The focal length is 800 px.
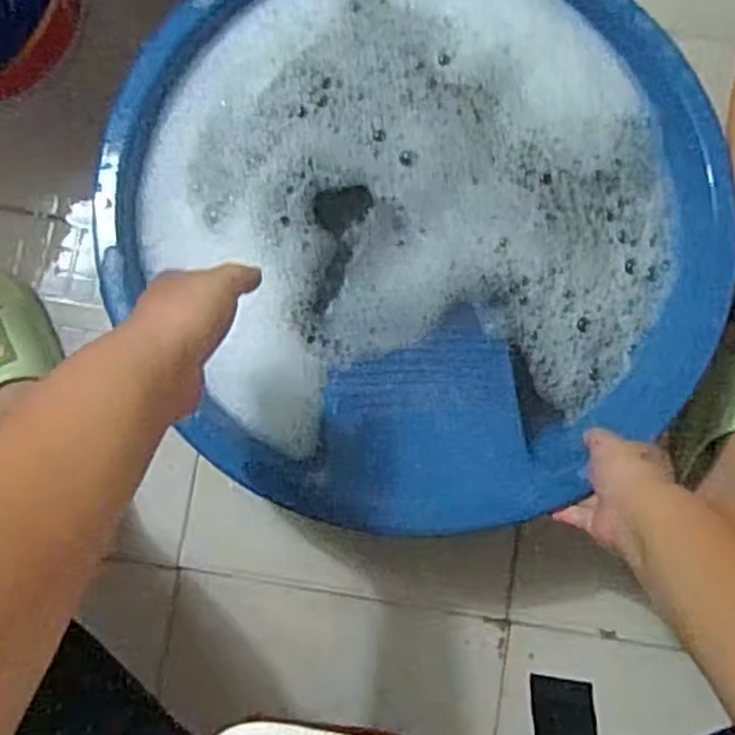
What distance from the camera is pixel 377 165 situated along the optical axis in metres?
0.657

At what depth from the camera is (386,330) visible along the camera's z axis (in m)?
0.649

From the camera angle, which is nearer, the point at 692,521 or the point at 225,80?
the point at 692,521

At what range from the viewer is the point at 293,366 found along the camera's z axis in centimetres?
63.6

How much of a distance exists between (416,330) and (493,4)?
0.916 feet

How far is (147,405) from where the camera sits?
0.356 m

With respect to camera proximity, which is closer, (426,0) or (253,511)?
(426,0)

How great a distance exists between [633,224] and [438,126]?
182 millimetres

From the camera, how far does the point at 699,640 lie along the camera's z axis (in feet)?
1.354

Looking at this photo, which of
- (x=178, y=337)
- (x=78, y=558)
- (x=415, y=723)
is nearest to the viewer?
(x=78, y=558)

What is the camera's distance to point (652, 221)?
26.33 inches

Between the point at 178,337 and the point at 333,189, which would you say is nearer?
the point at 178,337

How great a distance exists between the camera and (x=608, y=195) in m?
0.671

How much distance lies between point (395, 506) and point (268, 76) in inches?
14.33

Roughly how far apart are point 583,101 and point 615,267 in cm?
14.3

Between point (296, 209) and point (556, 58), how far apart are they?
0.253 m

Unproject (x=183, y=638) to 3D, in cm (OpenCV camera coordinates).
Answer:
(-16.5, 24.1, 71.4)

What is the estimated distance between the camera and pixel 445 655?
743 millimetres

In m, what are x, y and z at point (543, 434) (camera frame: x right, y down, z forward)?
(0.139, 0.053, 0.645)

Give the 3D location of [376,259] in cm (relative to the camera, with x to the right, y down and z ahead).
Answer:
(0.7, -9.0, 65.3)

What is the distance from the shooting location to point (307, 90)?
654 mm

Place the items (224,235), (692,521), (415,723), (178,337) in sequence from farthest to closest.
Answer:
(415,723) → (224,235) → (692,521) → (178,337)

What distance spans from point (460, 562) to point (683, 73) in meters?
0.470
